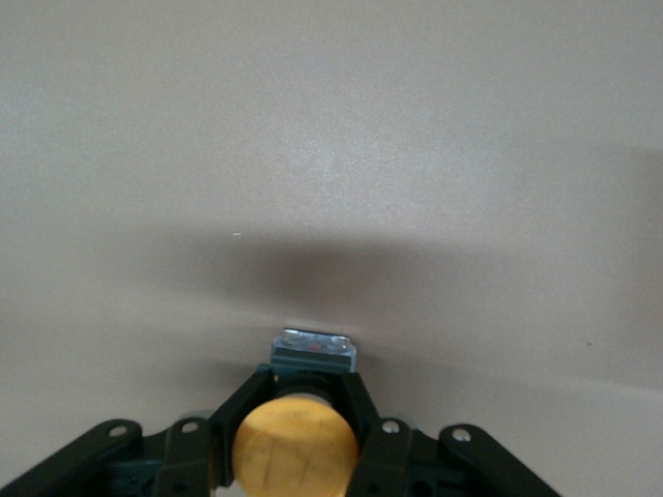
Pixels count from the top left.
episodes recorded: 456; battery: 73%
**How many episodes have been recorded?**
456 episodes

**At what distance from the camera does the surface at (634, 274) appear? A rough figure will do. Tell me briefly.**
About 19 cm from the camera.

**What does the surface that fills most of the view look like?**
It is a plain, smooth, pale greyish surface.

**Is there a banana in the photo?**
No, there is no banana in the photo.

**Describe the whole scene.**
A plain, pale greyish surface fills most of the view, with soft shadows across it and a faint glare. At the bottom edge are black mechanical parts with a round yellow-orange piece in the middle and a small clear, shiny piece just above it.

